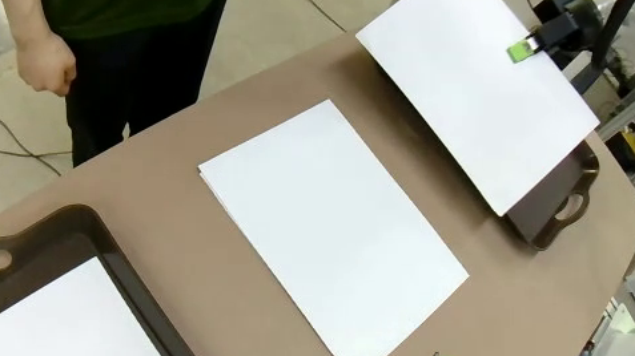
the paper seen at (340, 234) tip-to-tip length	30.0 cm
